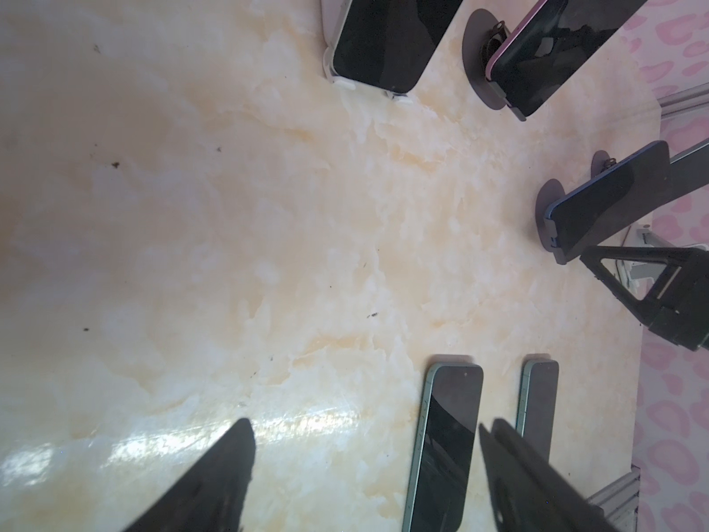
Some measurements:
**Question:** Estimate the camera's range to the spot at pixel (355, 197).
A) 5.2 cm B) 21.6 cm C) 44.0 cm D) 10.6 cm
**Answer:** B

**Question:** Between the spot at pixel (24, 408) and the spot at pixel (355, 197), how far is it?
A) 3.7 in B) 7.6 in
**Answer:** B

